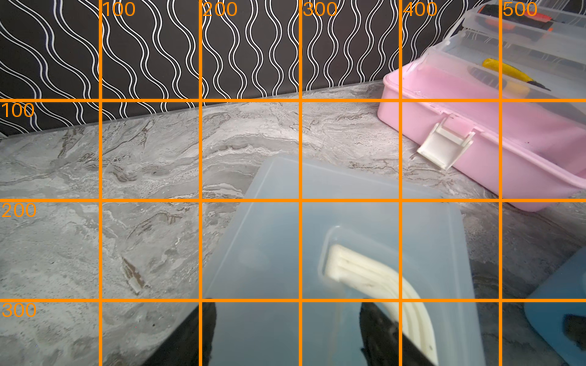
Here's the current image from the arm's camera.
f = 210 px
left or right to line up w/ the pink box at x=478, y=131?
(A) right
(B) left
(A) right
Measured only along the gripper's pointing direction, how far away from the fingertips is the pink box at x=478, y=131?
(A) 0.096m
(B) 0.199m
(B) 0.199m
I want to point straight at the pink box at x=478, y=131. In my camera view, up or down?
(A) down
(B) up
(B) up
